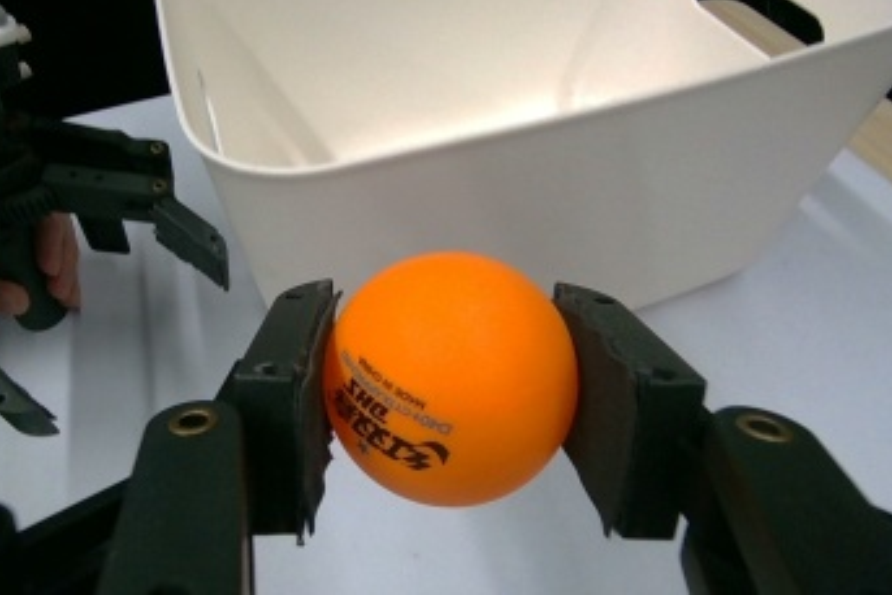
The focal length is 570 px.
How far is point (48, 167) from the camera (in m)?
0.229
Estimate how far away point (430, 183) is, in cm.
15.7
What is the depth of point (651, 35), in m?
0.320
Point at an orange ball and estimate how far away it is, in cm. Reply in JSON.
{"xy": [451, 367], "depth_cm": 7.7}
